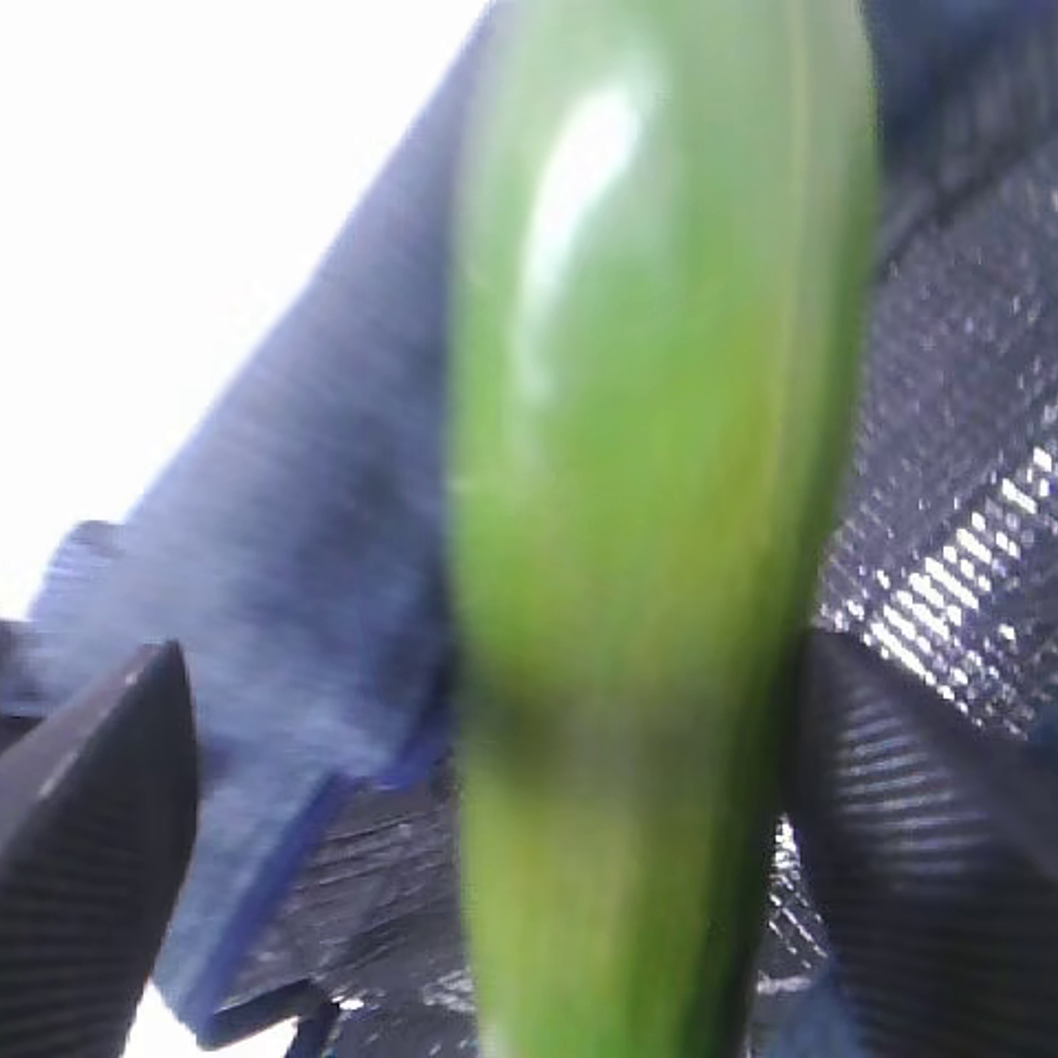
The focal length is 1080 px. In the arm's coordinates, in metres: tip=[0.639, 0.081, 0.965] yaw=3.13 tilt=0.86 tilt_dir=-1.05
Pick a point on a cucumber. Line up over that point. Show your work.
Cucumber: pixel (653, 508)
Spot straight below the gripper: (857, 765)
Error right in the image: about 0.025 m (measured parallel to the ground, though from here the point appears left of the landing spot)
Error up in the image: about 0.017 m
Image right, in the arm's axes = (cos(yaw), sin(yaw)) = (cos(3.13), sin(3.13)) = (-1.000, 0.012)
Image up, in the arm's axes = (-sin(yaw), cos(yaw)) = (-0.012, -1.000)
Move = error right * image right + error up * image up = 0.025 * (-1.000, 0.012) + 0.017 * (-0.012, -1.000) = (-0.025, -0.017) m
New position = tip + move = (0.639, 0.081) + (-0.025, -0.017) = (0.614, 0.064) m
Length of the move = sqrt((-0.025)^2 + (-0.017)^2) = 0.030 m
Lined up to begin with (within 0.02 m)? 0.030 >= 0.02, so no
